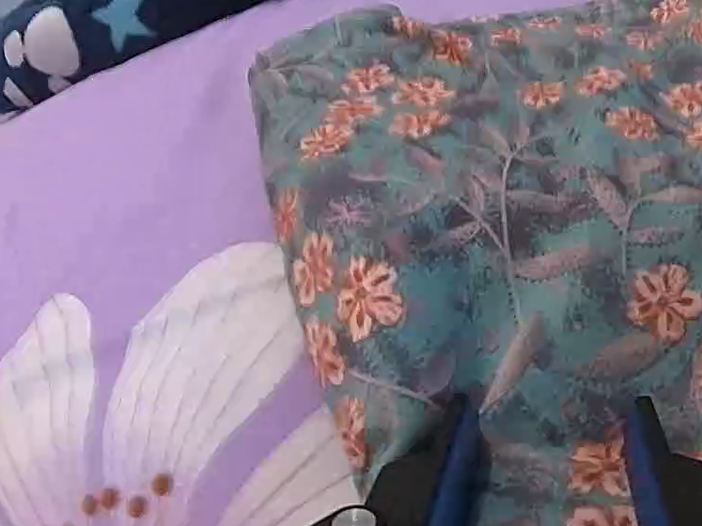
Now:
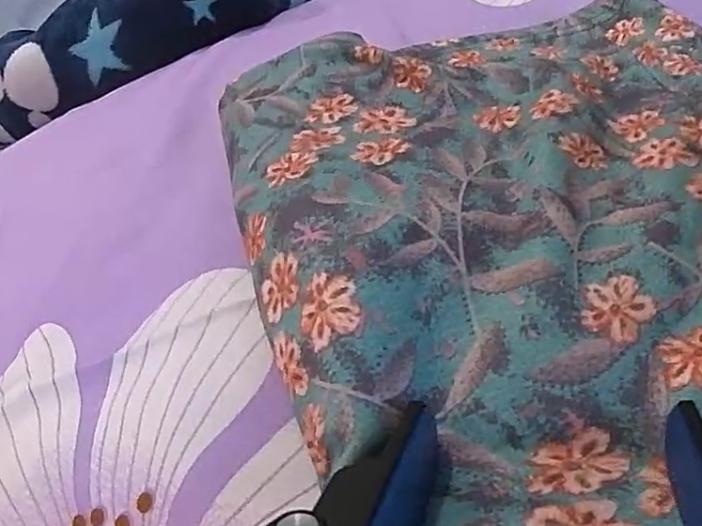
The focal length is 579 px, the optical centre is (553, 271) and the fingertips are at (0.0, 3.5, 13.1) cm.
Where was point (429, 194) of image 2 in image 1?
[471, 172]
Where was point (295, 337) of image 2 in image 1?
[330, 323]
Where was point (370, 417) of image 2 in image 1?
[415, 414]
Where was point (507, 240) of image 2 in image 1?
[553, 223]
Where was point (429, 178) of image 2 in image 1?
[470, 154]
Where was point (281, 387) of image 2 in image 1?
[312, 372]
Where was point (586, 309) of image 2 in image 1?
[633, 300]
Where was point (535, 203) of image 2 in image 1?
[581, 183]
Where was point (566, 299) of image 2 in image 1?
[612, 288]
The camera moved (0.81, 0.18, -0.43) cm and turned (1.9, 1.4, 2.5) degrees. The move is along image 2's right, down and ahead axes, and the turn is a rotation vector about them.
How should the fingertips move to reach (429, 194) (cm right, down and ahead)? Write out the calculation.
Same point in image 1: (471, 172)
Lens distortion: too large to triangulate
Estimated depth: about 16.3 cm
Right of the camera = (x - centre x) * depth / focal length = (429 - 553) * 16.3 / 579 = -3.5 cm
Down from the camera = (y - centre y) * depth / focal length = (194 - 271) * 16.3 / 579 = -2.2 cm
From the fingertips = (right, down, depth) - fingertips = (-3.5, -2.2, 16.3) - (0.0, 3.5, 13.1) = (-3.5, -5.7, 3.2) cm
If I closed now, would that point be between the fingertips? no
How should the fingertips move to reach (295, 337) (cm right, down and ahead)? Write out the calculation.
Same point in image 1: (330, 323)
Lens distortion: too large to triangulate
Estimated depth: about 13.2 cm
Right of the camera: about -6.4 cm
Down from the camera: about 1.6 cm
From the fingertips = (right, down, depth) - fingertips = (-6.4, 1.6, 13.2) - (0.0, 3.5, 13.1) = (-6.4, -1.9, 0.1) cm
If I closed now, would that point be between the fingertips? no
